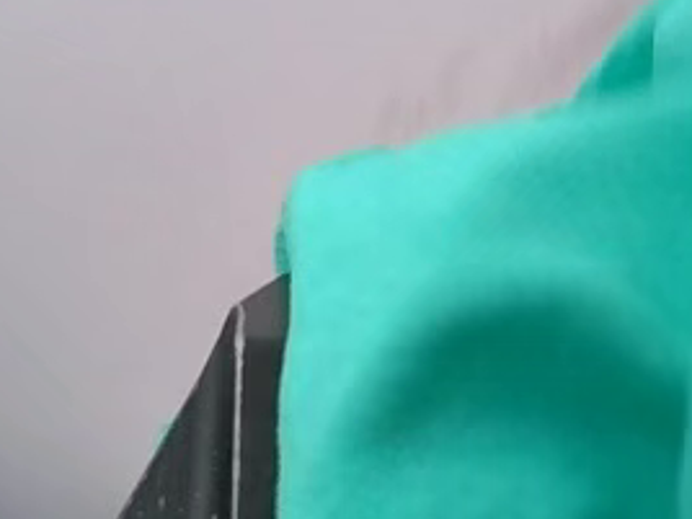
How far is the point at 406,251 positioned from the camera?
67 millimetres

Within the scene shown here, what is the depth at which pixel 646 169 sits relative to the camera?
0.06m

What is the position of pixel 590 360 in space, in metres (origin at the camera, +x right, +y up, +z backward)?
(0.014, -0.006, -0.060)

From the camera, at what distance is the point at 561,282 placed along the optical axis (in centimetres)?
6.1

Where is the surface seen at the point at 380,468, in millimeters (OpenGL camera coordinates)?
(2, -12, -61)

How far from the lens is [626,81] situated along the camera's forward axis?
7.7cm

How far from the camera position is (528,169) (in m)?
0.07

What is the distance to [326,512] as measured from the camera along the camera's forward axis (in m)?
0.06

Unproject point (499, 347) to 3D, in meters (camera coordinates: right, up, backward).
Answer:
(0.009, -0.005, -0.061)

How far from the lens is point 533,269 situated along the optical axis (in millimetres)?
61

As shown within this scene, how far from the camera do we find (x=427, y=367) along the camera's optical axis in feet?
0.20

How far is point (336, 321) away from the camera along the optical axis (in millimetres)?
67
